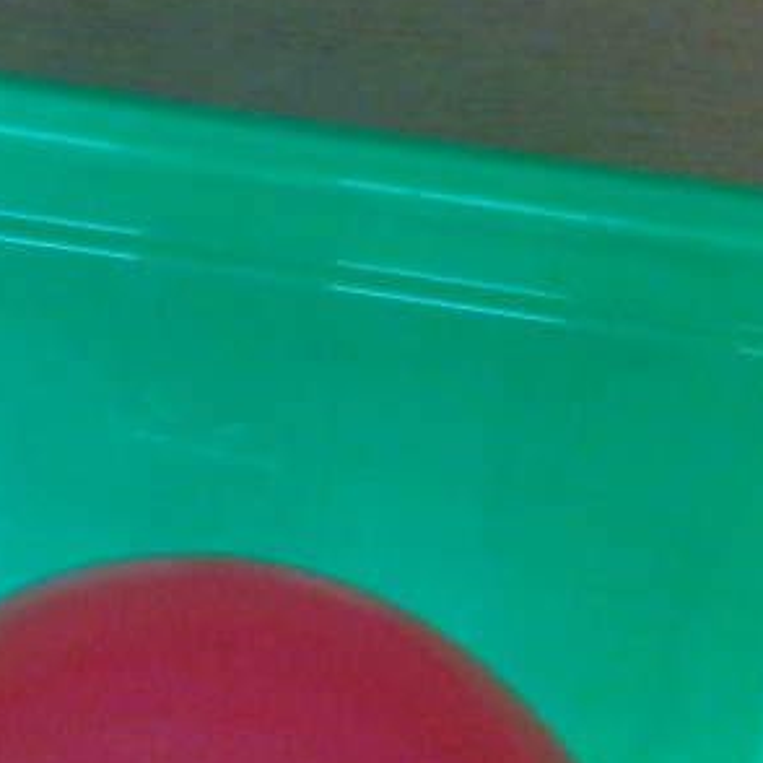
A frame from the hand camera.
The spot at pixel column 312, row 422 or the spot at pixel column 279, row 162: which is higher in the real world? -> the spot at pixel column 279, row 162
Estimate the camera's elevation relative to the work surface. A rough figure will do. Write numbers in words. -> four hundred twenty-seven millimetres
